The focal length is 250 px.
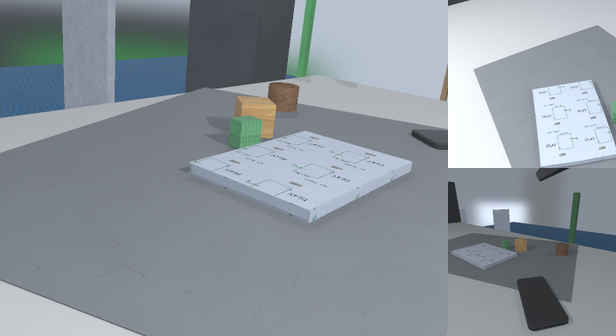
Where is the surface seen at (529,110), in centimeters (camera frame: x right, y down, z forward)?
(-0.6, 5.8, 54.2)

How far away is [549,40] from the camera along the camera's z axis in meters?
0.76

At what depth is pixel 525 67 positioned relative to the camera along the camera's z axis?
66.5 cm

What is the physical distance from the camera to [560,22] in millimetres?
835

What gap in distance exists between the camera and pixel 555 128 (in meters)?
0.48

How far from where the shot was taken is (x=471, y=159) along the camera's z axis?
46.1cm

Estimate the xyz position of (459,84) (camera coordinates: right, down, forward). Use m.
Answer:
(-0.197, 0.000, 0.654)

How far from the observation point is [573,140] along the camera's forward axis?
451 millimetres

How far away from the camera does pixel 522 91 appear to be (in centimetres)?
59.4

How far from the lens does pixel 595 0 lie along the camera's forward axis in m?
0.94

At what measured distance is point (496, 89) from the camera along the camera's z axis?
614 millimetres
